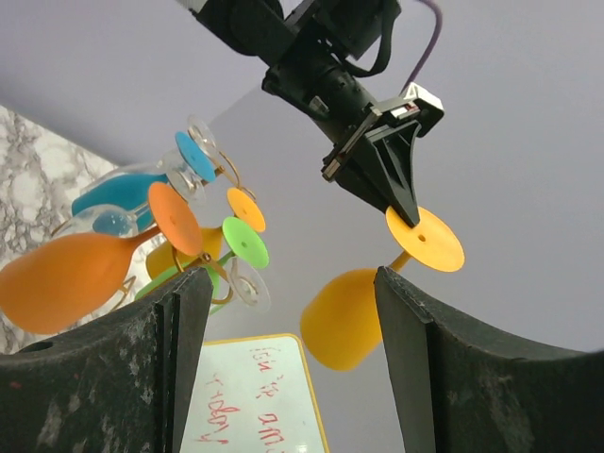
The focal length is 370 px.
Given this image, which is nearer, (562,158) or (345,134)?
(345,134)

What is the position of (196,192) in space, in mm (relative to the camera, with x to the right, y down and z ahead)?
(-119, -41, 409)

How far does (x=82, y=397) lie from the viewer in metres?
0.065

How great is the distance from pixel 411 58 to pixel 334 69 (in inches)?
22.81

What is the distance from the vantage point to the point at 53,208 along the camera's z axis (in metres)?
0.675

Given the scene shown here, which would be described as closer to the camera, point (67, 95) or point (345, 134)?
point (345, 134)

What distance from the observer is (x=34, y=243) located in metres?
0.597

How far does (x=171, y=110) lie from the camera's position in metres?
0.938

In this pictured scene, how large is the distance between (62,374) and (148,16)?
842 mm

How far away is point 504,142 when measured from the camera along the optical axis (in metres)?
0.688

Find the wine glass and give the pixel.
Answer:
[354, 326]

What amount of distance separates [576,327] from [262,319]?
57.4 cm

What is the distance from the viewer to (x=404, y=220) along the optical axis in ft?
0.988

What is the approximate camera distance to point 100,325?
8.9 cm

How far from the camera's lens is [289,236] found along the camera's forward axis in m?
0.835

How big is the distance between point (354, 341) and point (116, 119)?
0.827 metres

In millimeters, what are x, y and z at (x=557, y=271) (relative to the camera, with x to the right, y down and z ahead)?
(419, 70, 607)

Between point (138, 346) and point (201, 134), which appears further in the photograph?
point (201, 134)
